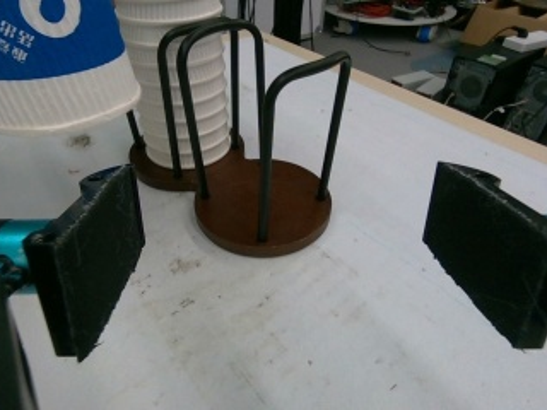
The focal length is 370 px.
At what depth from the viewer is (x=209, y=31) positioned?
23.3 centimetres

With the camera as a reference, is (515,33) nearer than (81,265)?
No

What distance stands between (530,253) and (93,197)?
0.091 meters

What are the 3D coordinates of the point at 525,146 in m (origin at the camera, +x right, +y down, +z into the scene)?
(0.256, -0.060, 0.389)

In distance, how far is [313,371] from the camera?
0.203 metres

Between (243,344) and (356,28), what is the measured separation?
3245 millimetres

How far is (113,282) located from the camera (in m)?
0.086

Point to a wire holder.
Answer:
(204, 110)

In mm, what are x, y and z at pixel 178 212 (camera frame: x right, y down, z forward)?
(-76, 6, 295)

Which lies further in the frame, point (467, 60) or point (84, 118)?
point (467, 60)

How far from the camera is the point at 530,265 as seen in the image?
0.249ft

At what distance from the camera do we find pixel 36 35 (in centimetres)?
14.0

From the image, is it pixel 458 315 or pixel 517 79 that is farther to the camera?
pixel 517 79

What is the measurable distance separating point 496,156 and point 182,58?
0.310 m

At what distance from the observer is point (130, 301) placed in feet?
0.761

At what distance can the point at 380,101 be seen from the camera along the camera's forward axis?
0.453 meters

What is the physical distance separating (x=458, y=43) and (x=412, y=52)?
0.446 meters

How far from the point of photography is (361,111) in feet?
1.419
